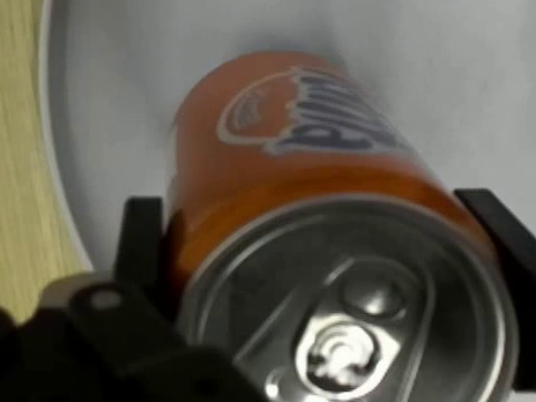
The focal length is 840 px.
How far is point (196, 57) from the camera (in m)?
0.241
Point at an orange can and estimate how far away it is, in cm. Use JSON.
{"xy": [333, 270], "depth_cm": 13.9}
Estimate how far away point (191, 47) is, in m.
0.240
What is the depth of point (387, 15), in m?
0.236
